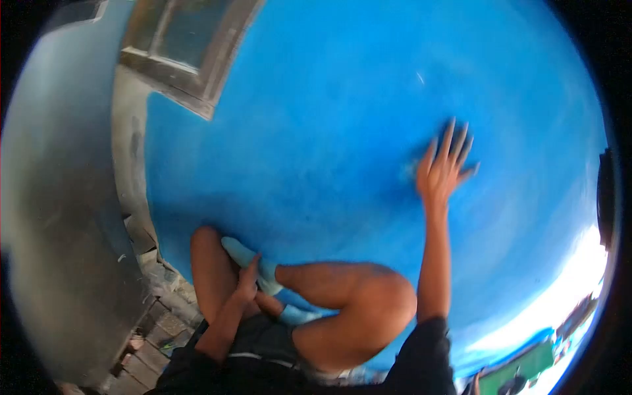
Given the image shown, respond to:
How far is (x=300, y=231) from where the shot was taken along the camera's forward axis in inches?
20.72

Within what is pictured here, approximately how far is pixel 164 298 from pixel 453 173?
1.273 m

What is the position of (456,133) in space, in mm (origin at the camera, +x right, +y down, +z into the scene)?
(294, -129, 295)

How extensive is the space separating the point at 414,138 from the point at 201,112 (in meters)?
0.512

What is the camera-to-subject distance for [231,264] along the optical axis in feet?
1.729

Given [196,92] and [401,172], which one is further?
[196,92]

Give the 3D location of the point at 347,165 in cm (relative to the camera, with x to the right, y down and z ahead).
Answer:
(9.0, -7.1, 41.2)

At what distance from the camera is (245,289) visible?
1.569 ft

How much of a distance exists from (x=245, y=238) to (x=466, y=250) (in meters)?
0.647

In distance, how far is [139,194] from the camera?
28.98 inches

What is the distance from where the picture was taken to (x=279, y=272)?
51.6cm

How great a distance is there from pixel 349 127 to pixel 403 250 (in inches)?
12.32

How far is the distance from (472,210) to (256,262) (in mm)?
575

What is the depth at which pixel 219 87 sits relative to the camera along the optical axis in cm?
41.1

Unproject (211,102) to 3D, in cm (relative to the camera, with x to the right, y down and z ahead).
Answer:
(-23.6, -24.7, 43.2)

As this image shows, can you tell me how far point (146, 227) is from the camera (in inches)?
32.79

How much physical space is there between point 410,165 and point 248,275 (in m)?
0.477

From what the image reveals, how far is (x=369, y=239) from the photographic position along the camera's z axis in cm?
46.9

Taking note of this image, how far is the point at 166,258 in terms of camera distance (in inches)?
36.20
